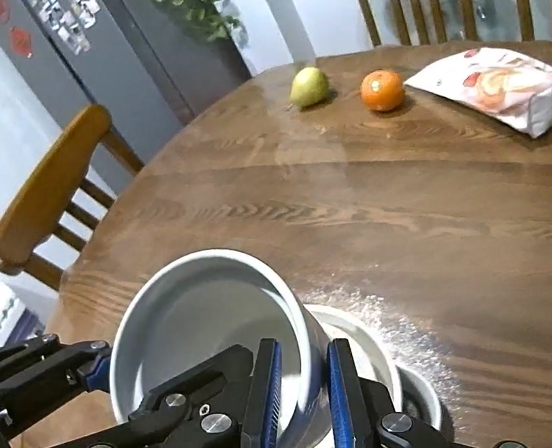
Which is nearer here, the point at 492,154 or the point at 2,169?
the point at 492,154

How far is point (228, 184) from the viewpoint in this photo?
51.7 cm

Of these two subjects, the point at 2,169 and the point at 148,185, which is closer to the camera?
the point at 148,185

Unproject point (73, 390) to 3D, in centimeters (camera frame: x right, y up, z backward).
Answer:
(-8.4, -6.6, -13.0)

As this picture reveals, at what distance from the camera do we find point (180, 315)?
147 mm

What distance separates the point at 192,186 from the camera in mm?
558

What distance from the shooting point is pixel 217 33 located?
4.422 ft

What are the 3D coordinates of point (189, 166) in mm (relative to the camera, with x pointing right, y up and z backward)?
(-141, 94, -607)

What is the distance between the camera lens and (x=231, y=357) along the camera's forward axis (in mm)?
135

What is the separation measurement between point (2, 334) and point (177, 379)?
169.6cm

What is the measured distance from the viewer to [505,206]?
1.016ft

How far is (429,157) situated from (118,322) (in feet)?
1.333

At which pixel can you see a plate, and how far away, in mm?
[421, 398], 219 mm

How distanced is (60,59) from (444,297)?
1600 millimetres

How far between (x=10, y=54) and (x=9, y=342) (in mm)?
1303

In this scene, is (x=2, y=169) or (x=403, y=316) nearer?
(x=403, y=316)

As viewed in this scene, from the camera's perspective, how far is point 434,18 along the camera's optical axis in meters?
1.019

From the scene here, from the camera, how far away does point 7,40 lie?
4.188 feet
